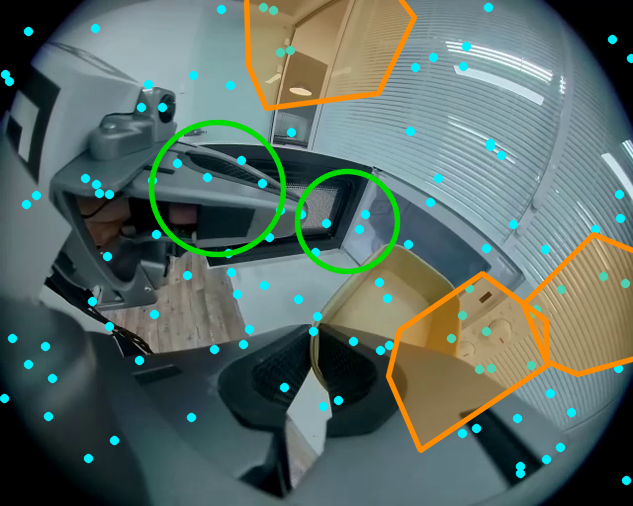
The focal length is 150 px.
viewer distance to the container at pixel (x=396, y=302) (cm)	16
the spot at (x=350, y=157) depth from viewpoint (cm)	70
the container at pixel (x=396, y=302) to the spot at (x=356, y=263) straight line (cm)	27
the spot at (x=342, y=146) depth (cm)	72
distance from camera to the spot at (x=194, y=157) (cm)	7
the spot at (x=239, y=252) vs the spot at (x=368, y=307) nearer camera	spot at (x=368, y=307)
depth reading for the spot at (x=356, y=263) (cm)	43
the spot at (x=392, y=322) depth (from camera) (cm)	15
